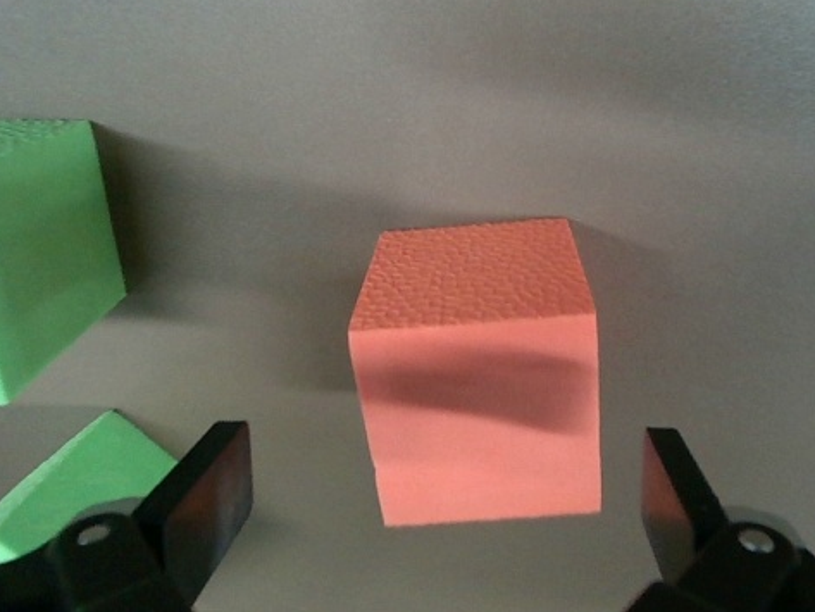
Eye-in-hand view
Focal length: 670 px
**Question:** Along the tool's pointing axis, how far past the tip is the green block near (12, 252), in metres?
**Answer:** 0.008 metres

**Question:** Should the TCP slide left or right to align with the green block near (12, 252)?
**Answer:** Left

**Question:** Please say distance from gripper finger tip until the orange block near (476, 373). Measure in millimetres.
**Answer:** 23 millimetres

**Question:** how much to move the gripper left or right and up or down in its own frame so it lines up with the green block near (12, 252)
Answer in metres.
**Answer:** Left 0.111 metres, then up 0.050 metres

